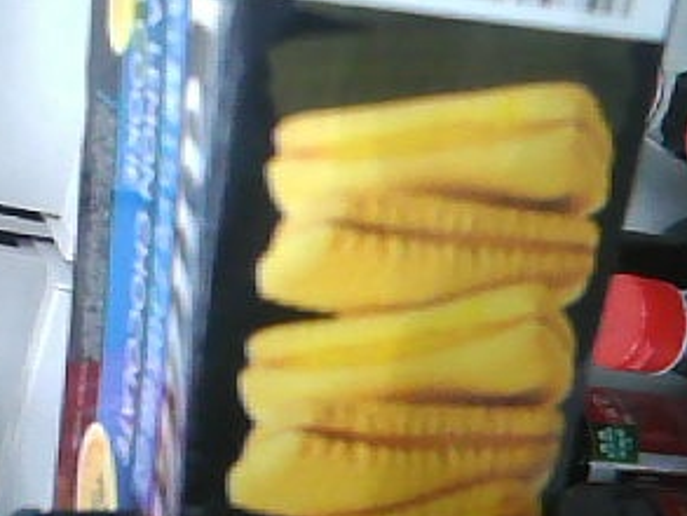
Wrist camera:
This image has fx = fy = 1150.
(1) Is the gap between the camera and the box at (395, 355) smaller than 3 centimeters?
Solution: No.
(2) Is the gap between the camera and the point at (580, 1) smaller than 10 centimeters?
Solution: Yes.
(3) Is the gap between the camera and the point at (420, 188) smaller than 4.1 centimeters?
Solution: No.
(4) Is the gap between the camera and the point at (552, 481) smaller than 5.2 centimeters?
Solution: No.
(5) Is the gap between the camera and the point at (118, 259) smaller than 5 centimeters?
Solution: No.
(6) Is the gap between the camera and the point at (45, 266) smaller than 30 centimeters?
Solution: No.
